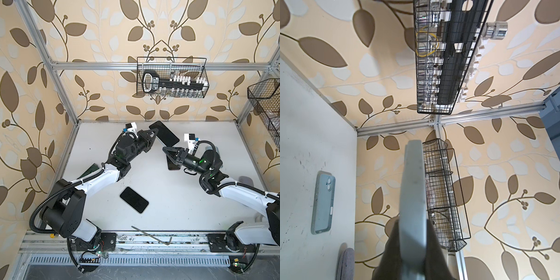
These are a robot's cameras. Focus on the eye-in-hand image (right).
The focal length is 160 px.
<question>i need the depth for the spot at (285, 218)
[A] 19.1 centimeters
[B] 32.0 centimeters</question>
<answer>[B] 32.0 centimeters</answer>
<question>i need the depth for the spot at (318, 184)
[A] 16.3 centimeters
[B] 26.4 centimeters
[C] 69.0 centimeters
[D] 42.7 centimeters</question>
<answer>[D] 42.7 centimeters</answer>
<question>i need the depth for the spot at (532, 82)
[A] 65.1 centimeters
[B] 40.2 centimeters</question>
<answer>[A] 65.1 centimeters</answer>
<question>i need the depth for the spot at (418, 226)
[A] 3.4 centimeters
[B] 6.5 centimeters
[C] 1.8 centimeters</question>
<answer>[B] 6.5 centimeters</answer>
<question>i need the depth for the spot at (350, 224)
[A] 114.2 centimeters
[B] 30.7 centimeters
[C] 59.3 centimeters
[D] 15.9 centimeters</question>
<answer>[C] 59.3 centimeters</answer>
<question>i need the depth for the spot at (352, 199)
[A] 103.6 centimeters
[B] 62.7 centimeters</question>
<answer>[B] 62.7 centimeters</answer>
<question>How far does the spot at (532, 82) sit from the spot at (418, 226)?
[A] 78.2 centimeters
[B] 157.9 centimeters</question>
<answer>[A] 78.2 centimeters</answer>
